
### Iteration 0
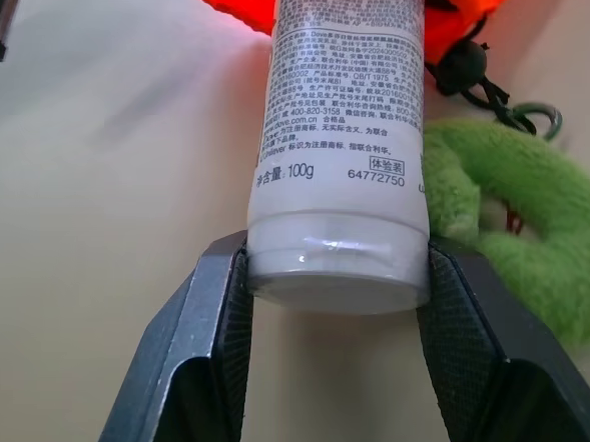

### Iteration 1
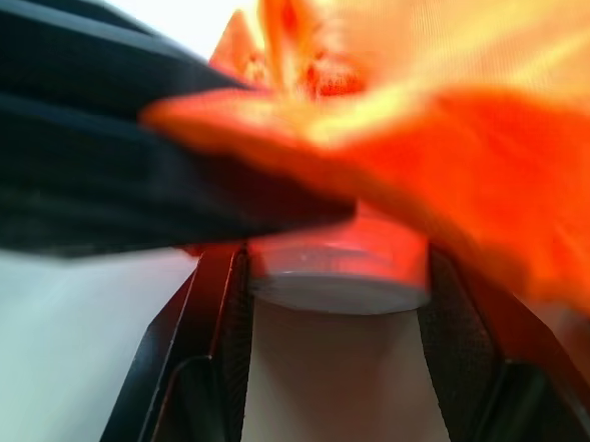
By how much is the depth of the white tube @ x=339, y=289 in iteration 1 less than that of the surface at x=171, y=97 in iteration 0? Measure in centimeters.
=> 9.6 cm
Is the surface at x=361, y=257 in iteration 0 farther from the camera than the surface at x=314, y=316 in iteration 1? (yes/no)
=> no
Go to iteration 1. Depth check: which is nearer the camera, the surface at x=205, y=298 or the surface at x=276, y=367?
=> the surface at x=205, y=298
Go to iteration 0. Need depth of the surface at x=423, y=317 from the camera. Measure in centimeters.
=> 8.8 cm
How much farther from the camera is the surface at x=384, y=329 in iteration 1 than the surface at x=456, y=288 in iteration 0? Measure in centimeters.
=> 2.4 cm
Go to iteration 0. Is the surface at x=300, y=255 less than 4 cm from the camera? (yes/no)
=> no
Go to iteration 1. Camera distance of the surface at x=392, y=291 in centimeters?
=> 7.8 cm
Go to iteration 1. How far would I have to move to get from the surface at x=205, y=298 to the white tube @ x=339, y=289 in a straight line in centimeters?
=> 2.7 cm
